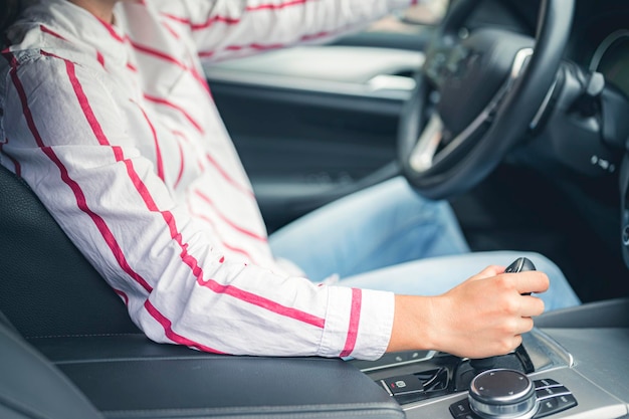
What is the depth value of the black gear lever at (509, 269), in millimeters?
1297 millimeters
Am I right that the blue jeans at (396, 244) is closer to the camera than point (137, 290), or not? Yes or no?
no
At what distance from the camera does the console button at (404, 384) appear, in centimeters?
131.8 centimeters
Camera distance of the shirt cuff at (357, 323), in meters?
1.264 meters
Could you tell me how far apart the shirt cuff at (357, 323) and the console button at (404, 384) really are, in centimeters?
10.3 centimeters
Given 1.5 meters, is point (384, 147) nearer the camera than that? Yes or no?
no
